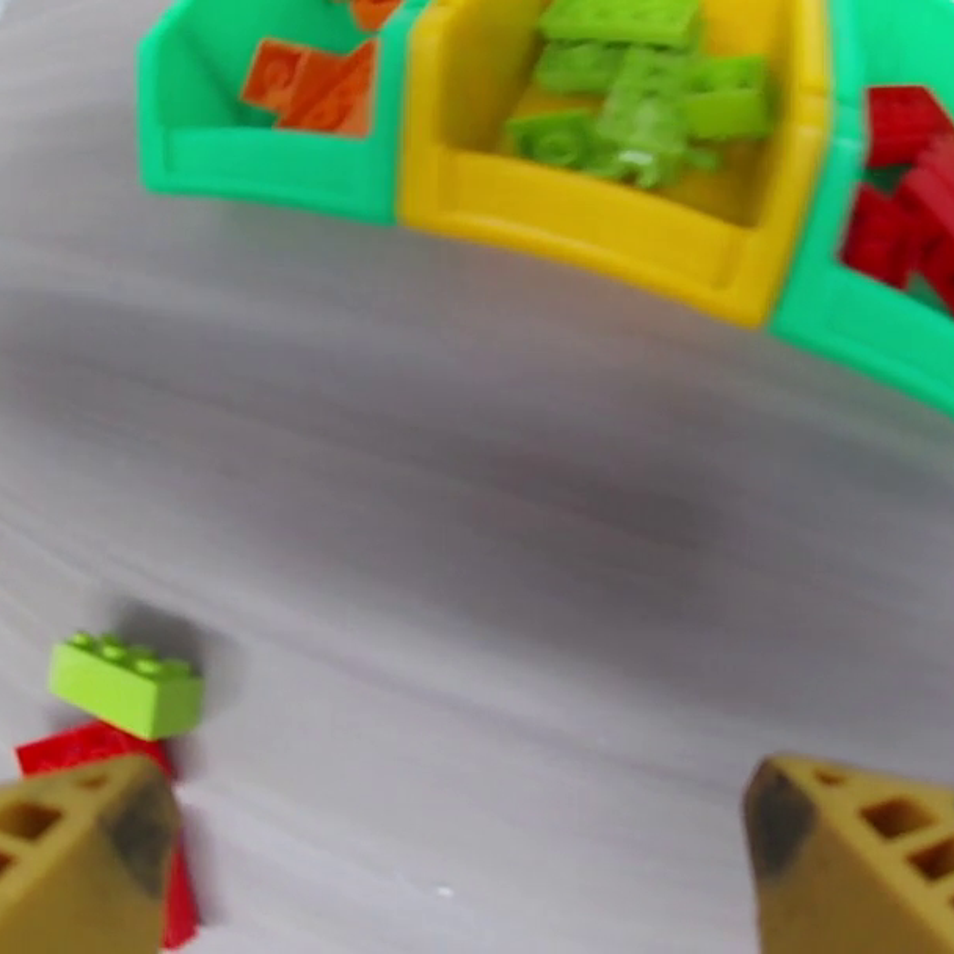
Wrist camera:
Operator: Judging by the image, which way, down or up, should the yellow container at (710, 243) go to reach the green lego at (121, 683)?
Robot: down
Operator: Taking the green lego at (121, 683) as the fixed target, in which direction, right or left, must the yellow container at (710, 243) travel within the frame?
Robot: left
